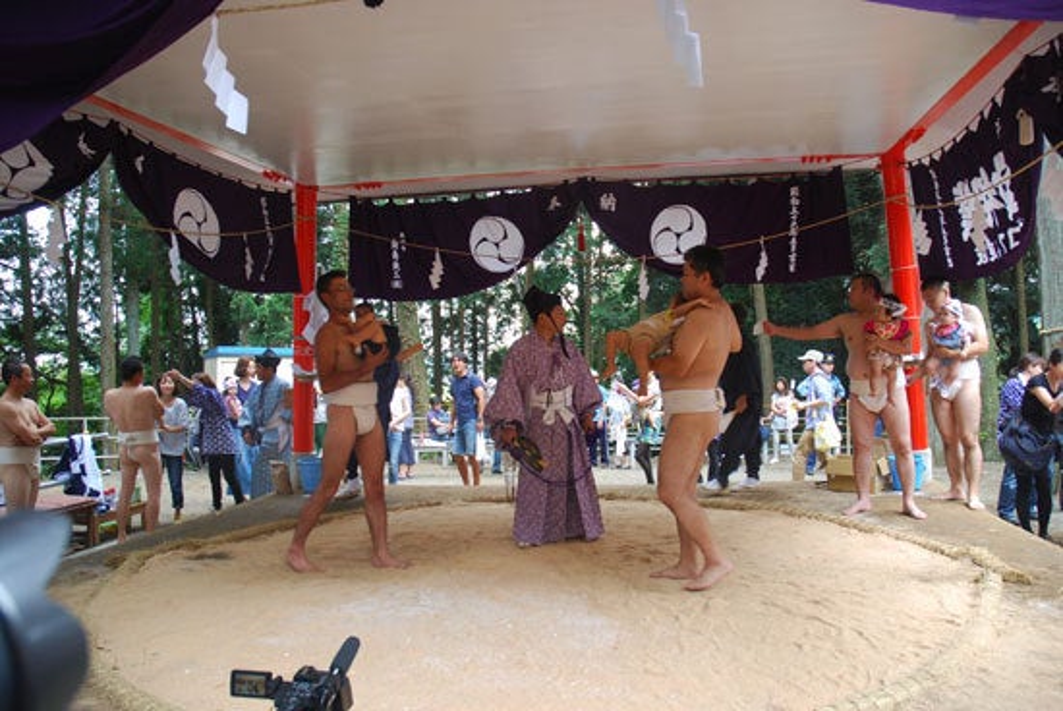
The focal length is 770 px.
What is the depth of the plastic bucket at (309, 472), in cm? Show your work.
Opposite edges: (309, 454), (309, 495)
Actual span ~ 29.1 cm
Span in the image = 495 - 454 = 41 px
Distance = focal length * actual span / span in the image = 770 * 29.1 / 41 = 546.5 cm
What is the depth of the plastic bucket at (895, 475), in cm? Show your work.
Opposite edges: (889, 471), (926, 471)
Actual span ~ 23.8 cm
Span in the image = 926 - 889 = 37 px
Distance = focal length * actual span / span in the image = 770 * 23.8 / 37 = 495.3 cm
